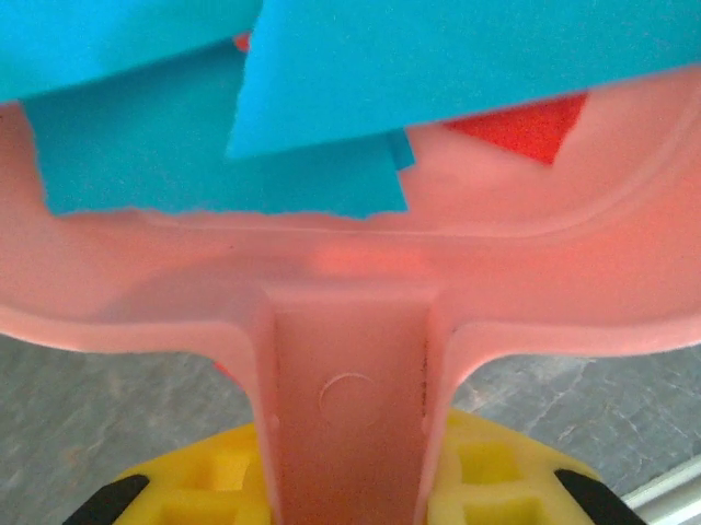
Q: Give the 3D distance separating the pink plastic dustpan handle at 348,396 and the spot at 506,247.
A: 3.7 cm
Q: Give the 3D distance separating the spot at 273,431 and the spot at 504,288.
A: 4.0 cm
Q: Give the 3D distance separating the spot at 198,84 and the spot at 69,140.
A: 2.5 cm
Q: Give the 3D distance separating the spot at 506,156 and the spot at 379,290.
A: 3.6 cm
Q: For this image, determine the depth of the pink plastic dustpan handle at 348,396.
A: 6.3 cm
Q: Less than 10 cm from the camera: is that where the spot at 506,156 is?
A: yes
